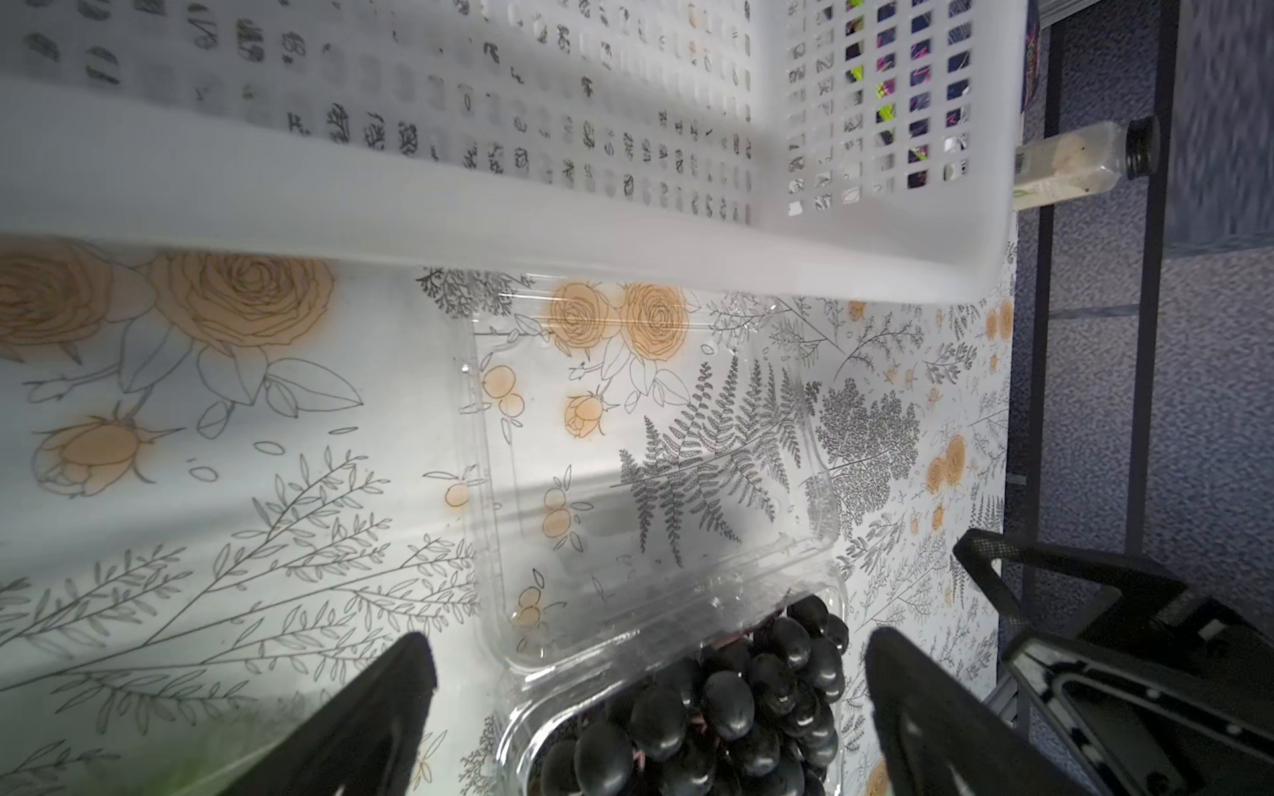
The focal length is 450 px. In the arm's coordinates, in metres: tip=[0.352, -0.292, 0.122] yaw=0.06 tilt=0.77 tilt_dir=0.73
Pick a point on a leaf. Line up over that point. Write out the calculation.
Leaf: pixel (320, 391)
Where the gripper would land: (491, 530)
Error right in the picture ≈ -0.053 m
Error up in the picture ≈ 0.051 m
Picture right, in the arm's axes = (cos(yaw), sin(yaw)) = (cos(0.06), sin(0.06)) = (0.998, 0.060)
Picture up, in the arm's axes = (-sin(yaw), cos(yaw)) = (-0.060, 0.998)
Move = error right × picture right + error up × picture up = -0.053 × (0.998, 0.060) + 0.051 × (-0.060, 0.998) = (-0.056, 0.048) m
New position = tip + move = (0.352, -0.292) + (-0.056, 0.048) = (0.296, -0.244) m
Distance to move = √((-0.056)² + 0.048²) = 0.074 m
Already lined up (within 0.02 m)? 0.074 ≥ 0.02, so no
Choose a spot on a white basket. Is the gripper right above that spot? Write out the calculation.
White basket: pixel (767, 147)
Where the gripper would land: (491, 530)
Error right in the picture ≈ 0.142 m
Error up in the picture ≈ 0.170 m
Picture right, in the arm's axes = (cos(yaw), sin(yaw)) = (cos(0.06), sin(0.06)) = (0.998, 0.060)
Picture up, in the arm's axes = (-sin(yaw), cos(yaw)) = (-0.060, 0.998)
Move = error right × picture right + error up × picture up = 0.142 × (0.998, 0.060) + 0.170 × (-0.060, 0.998) = (0.132, 0.178) m
New position = tip + move = (0.352, -0.292) + (0.132, 0.178) = (0.484, -0.114) m
Distance to move = √(0.132² + 0.178²) = 0.222 m
Lined up (within 0.02 m)? 0.222 ≥ 0.02, so no
